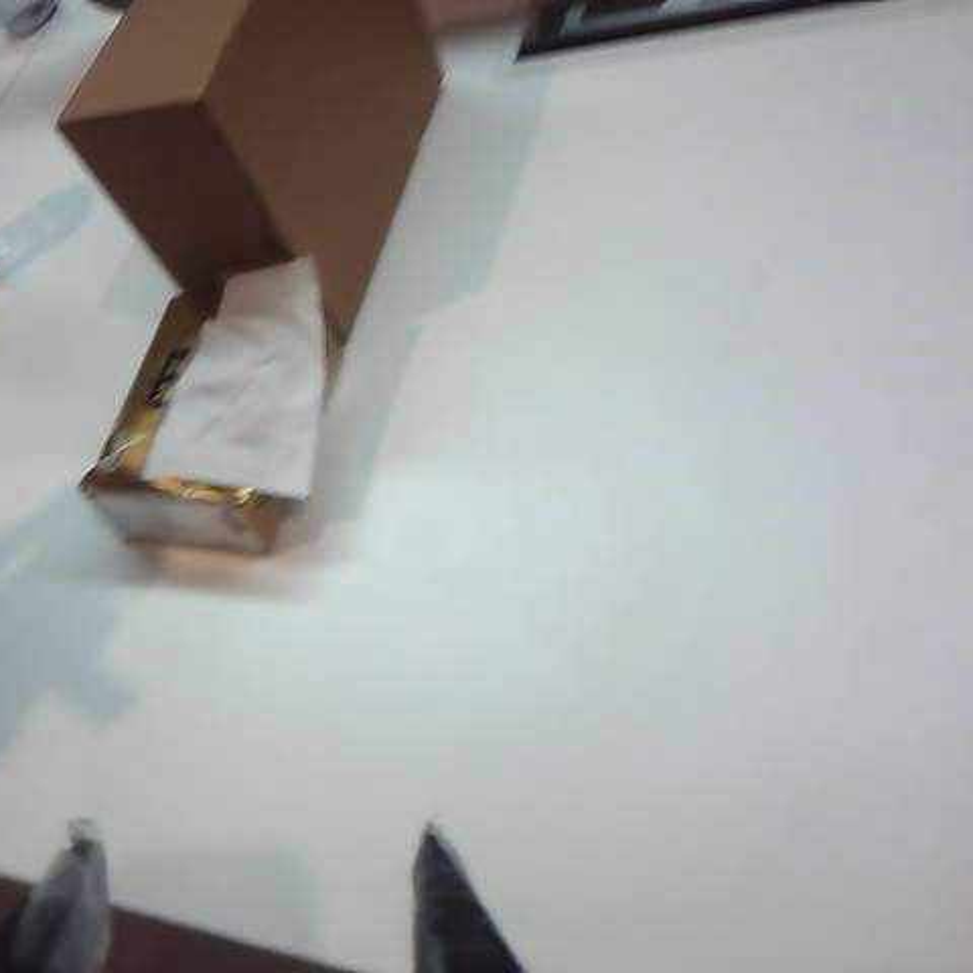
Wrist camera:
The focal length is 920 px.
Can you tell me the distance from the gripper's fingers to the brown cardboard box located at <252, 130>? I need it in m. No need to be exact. ~0.42 metres
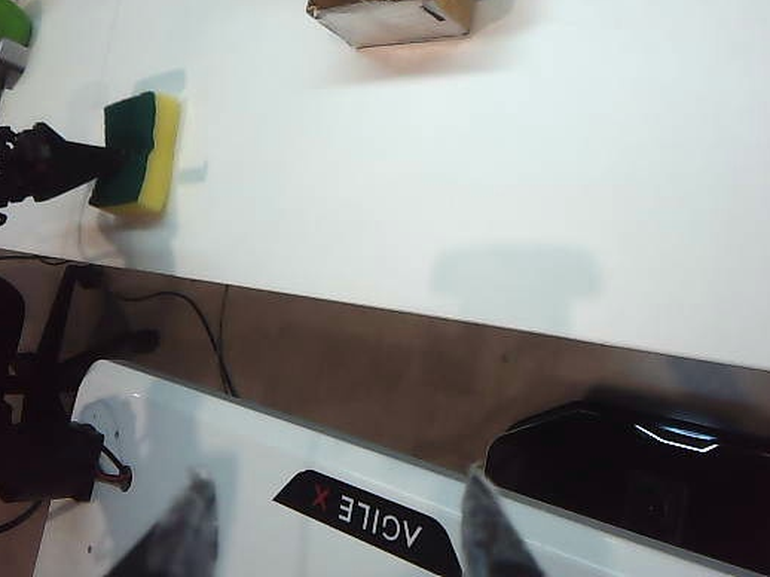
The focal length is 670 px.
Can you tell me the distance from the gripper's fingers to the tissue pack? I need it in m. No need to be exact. ~0.35 metres
